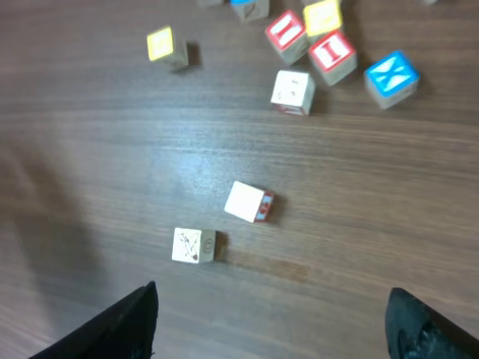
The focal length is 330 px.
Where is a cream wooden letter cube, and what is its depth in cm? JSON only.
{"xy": [248, 203], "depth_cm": 29.1}
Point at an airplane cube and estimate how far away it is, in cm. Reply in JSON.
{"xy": [391, 75], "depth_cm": 26.7}
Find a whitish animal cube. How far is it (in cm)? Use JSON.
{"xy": [194, 240], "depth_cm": 30.2}
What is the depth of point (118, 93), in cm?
38.9
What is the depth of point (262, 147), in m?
0.325
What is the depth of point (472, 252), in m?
0.260
